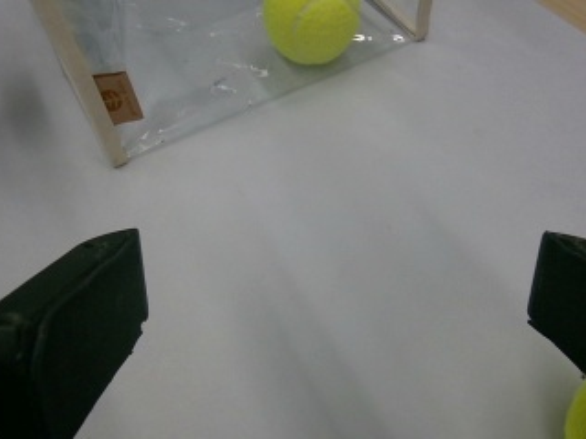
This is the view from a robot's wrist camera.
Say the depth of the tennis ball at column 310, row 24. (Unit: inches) 10in.
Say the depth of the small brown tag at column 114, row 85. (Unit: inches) 9in.
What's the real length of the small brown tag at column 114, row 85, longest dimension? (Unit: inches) 1in.
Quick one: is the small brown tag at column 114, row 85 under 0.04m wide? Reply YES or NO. YES.
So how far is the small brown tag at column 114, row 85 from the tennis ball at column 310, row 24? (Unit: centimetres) 12cm.
